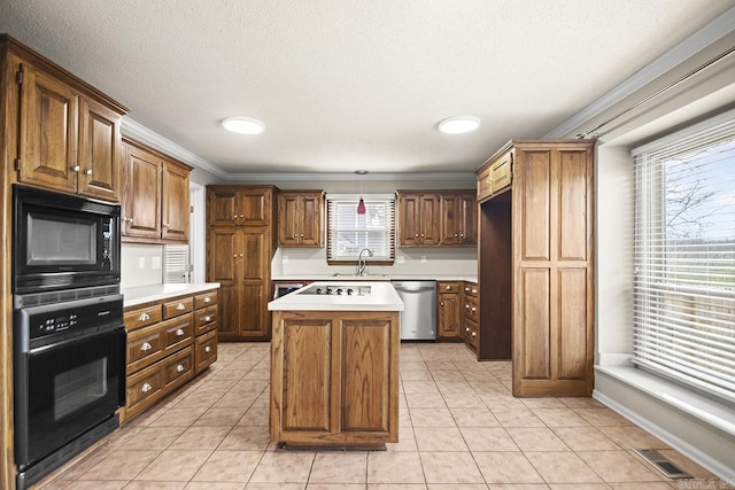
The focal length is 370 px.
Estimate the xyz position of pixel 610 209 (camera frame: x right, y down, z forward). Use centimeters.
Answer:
(208, -30, 313)

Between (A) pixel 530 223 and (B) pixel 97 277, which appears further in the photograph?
(A) pixel 530 223

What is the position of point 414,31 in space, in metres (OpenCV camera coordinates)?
(0.27, -1.22, 2.10)

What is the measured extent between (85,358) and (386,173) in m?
4.62

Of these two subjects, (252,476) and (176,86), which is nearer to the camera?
(252,476)

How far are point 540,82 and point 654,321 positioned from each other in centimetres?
206

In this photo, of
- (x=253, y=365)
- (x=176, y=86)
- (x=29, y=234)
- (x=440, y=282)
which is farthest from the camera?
(x=440, y=282)

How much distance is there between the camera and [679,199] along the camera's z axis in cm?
271

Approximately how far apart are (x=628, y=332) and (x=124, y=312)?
3.96m

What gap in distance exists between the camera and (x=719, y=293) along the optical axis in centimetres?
237

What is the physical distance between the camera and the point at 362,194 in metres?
5.94

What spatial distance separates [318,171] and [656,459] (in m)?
5.02

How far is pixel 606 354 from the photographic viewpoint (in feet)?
10.2

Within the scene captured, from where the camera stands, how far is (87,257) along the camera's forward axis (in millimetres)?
2225

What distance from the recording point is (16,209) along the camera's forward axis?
178cm

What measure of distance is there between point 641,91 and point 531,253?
142 cm

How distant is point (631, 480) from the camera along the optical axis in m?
2.00

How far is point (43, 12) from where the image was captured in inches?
76.7

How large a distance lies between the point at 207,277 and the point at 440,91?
4038 millimetres

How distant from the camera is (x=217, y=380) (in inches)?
142

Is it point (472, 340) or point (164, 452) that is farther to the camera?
point (472, 340)

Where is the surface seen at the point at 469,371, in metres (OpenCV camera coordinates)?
(1.10, 1.37, 3.97)

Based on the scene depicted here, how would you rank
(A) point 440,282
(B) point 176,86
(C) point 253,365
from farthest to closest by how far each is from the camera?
(A) point 440,282, (C) point 253,365, (B) point 176,86
